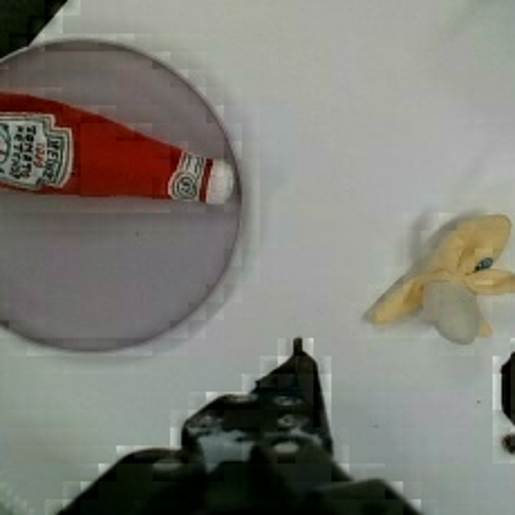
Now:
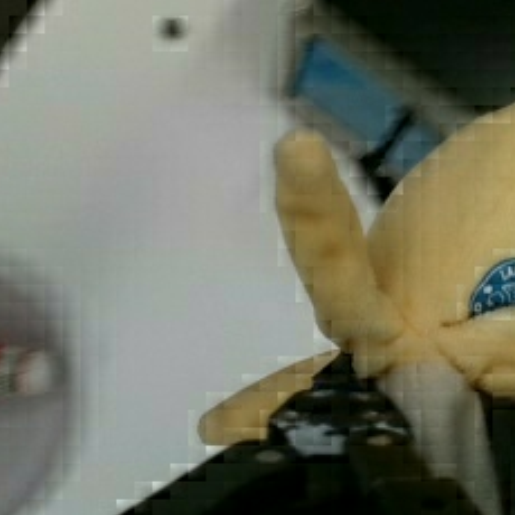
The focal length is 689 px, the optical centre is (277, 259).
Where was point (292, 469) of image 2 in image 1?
on the gripper
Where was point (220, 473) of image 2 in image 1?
on the gripper
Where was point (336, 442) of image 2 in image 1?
on the gripper
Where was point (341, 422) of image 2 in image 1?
on the gripper
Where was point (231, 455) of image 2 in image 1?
on the gripper
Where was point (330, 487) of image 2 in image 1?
on the gripper
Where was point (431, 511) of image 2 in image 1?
on the gripper
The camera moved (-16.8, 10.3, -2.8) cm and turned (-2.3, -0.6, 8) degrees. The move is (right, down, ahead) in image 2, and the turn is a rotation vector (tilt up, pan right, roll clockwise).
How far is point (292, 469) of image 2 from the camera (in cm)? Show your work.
Same point in image 1: it moves with the camera, so can't triangulate
Depth by eye ≈ 10.9 cm
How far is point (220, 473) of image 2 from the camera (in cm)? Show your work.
Same point in image 1: it moves with the camera, so can't triangulate
Depth by eye ≈ 10.2 cm
